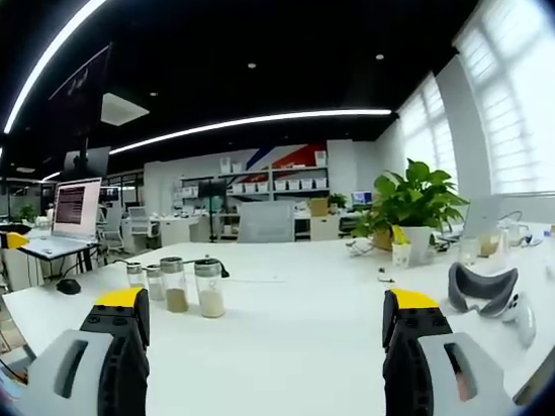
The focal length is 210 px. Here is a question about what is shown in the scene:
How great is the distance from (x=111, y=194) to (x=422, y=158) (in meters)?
6.770

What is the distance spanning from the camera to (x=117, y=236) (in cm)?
246.2

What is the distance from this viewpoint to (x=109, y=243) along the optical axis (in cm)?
230.0

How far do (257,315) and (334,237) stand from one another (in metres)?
2.697

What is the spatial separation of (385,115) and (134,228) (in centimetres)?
570.2

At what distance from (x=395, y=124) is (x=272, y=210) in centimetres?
369.4

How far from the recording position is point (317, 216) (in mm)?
3051

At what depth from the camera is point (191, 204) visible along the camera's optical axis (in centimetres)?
520.2

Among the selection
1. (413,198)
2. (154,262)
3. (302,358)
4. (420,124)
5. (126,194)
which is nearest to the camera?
(302,358)

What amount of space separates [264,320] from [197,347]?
0.152 meters

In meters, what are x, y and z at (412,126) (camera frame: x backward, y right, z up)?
(-3.025, 2.428, 1.395)

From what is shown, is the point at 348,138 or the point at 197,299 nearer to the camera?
the point at 197,299

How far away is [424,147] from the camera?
109.20 inches

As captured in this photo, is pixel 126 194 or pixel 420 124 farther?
pixel 126 194

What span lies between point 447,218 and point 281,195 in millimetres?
4787

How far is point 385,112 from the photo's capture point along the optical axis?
335.3 cm

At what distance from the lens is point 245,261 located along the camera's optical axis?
87.6 centimetres

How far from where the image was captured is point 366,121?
4.468m

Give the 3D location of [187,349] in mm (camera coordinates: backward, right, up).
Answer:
(-276, -146, -242)

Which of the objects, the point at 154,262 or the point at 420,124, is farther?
the point at 420,124

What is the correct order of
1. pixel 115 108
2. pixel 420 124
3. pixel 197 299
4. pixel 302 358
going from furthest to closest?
pixel 420 124 → pixel 115 108 → pixel 197 299 → pixel 302 358

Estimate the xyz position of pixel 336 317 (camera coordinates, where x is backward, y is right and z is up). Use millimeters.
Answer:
(-383, 121, -225)

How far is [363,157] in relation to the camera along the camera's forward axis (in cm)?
499.0
